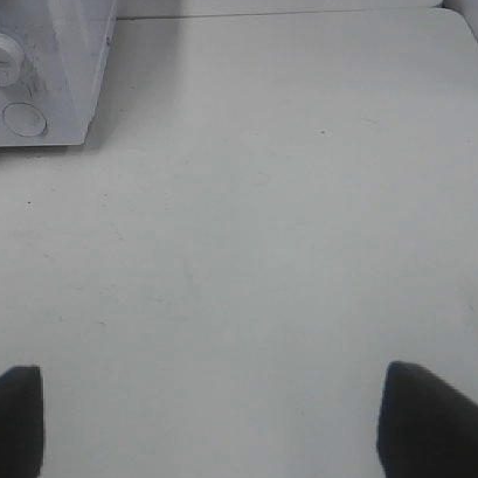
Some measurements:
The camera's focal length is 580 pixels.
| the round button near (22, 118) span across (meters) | 0.036 |
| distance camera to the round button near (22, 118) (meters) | 0.499 |
